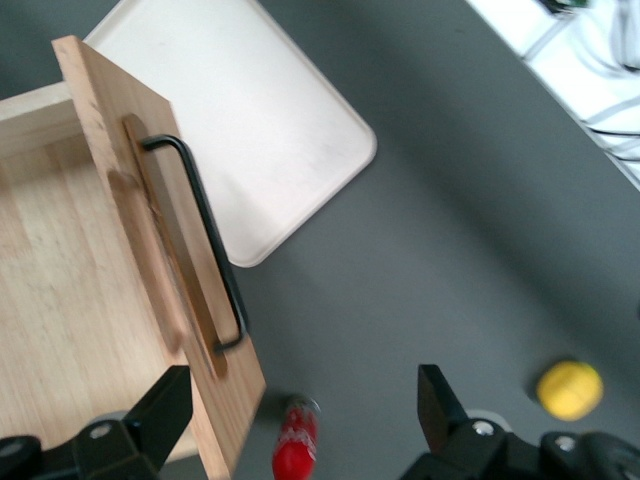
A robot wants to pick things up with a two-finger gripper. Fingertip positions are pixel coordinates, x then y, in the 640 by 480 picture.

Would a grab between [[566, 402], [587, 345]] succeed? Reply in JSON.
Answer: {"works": false, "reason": "finger_hits_object"}

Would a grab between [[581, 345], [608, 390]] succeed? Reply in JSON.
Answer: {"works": false, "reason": "slips"}

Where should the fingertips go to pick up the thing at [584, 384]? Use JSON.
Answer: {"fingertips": [[553, 355], [600, 392]]}

